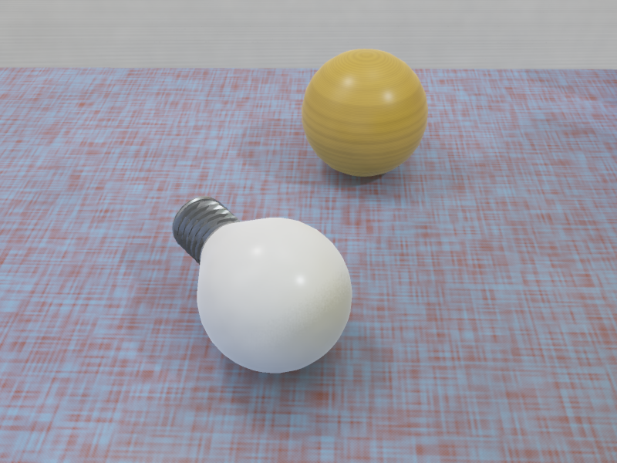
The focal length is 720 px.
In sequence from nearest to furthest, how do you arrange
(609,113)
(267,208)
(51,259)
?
(51,259)
(267,208)
(609,113)

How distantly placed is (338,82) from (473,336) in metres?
0.140

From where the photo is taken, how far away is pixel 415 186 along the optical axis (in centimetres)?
38.7

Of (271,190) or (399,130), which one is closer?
(399,130)

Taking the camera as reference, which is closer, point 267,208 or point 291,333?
point 291,333

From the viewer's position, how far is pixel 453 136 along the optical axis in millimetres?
427

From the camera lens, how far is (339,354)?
29.3 centimetres

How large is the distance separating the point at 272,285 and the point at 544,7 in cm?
62.9

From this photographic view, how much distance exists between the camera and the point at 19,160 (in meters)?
0.414

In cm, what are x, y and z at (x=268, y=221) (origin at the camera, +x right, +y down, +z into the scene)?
(-1.5, -0.4, 26.8)

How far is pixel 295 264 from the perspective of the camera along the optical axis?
253 millimetres

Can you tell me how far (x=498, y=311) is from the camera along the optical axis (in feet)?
1.019

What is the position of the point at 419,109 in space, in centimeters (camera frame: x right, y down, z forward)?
(5.6, -6.1, 36.1)

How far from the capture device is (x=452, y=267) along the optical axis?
0.334 m

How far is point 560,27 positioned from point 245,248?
63.5 cm

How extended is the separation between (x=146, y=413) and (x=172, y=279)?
7.6cm

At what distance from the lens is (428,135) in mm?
429
